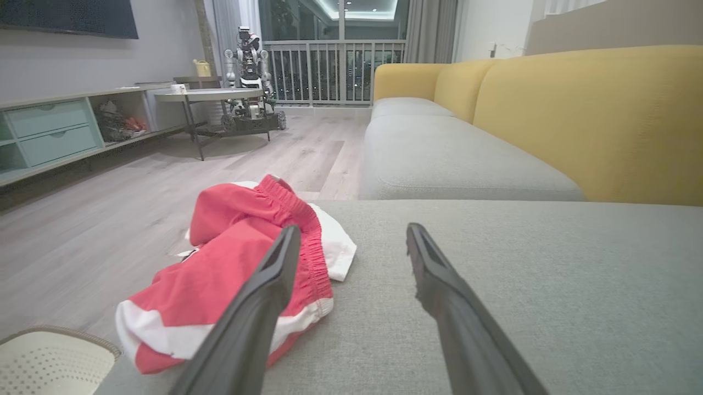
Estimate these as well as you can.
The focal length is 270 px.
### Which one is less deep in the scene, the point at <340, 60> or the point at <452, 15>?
The point at <452, 15>

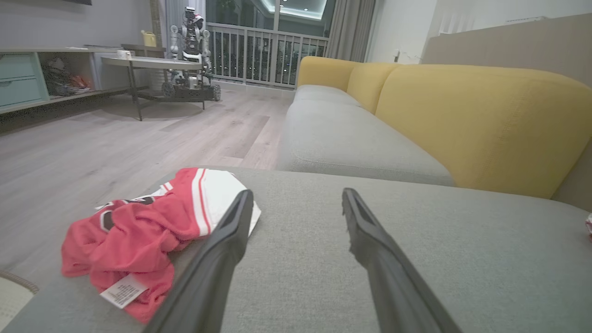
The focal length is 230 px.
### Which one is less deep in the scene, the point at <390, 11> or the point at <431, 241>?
The point at <431, 241>

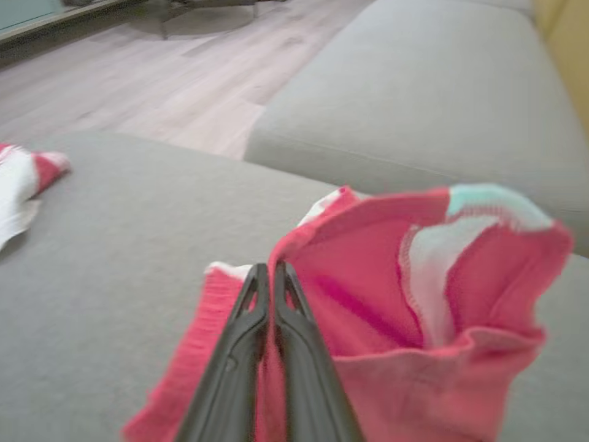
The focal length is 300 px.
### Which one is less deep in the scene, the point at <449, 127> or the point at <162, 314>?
The point at <162, 314>

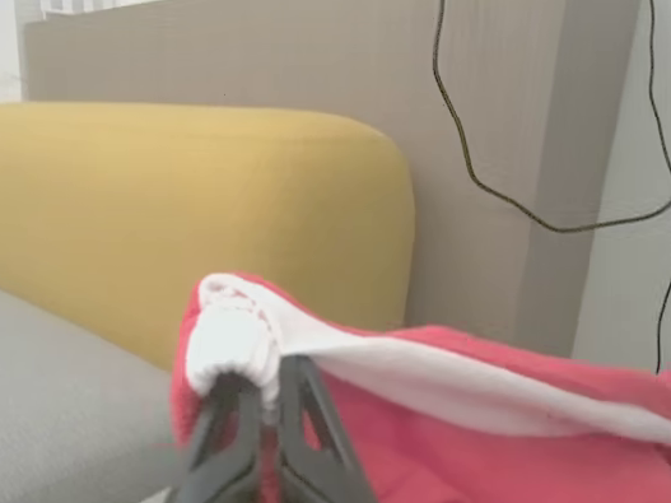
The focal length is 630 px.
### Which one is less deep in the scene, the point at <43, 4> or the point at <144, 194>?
The point at <144, 194>

